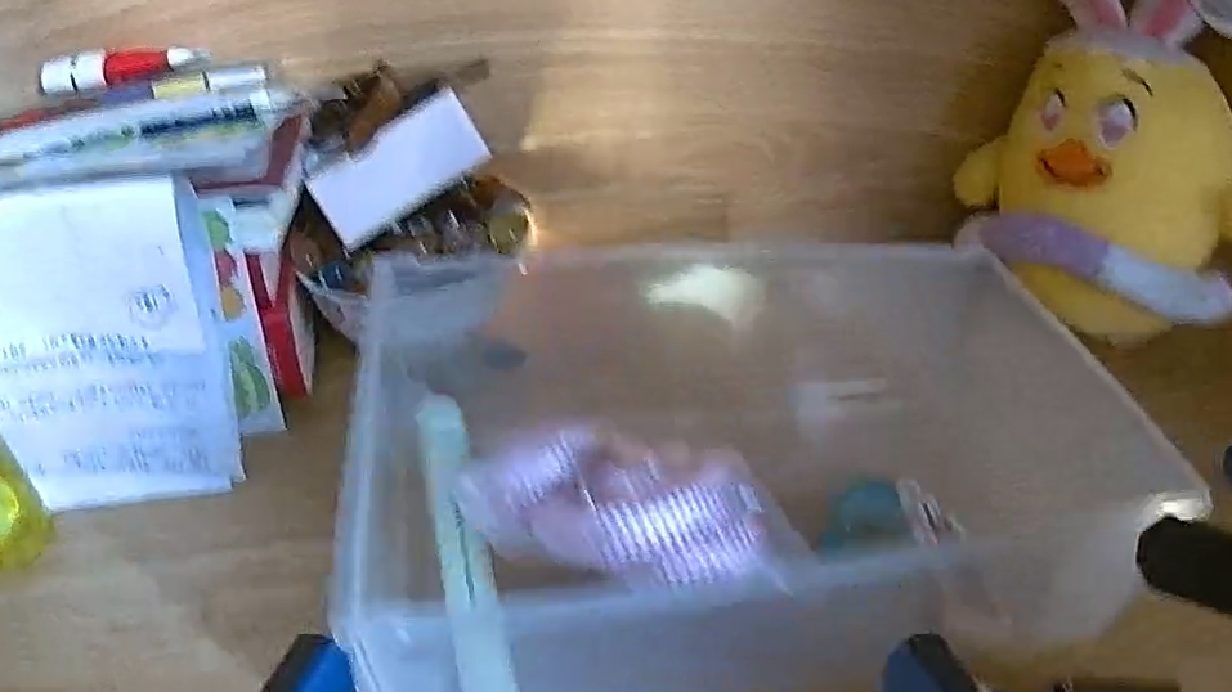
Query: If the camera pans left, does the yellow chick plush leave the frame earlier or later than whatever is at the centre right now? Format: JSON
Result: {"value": "earlier"}
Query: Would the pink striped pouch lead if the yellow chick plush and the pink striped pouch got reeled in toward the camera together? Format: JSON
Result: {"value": "yes"}
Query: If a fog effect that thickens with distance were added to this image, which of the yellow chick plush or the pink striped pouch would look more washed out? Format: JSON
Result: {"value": "the yellow chick plush"}
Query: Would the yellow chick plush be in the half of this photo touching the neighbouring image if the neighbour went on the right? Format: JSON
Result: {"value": "yes"}
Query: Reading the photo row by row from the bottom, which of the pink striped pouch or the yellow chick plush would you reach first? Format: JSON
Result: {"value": "the pink striped pouch"}
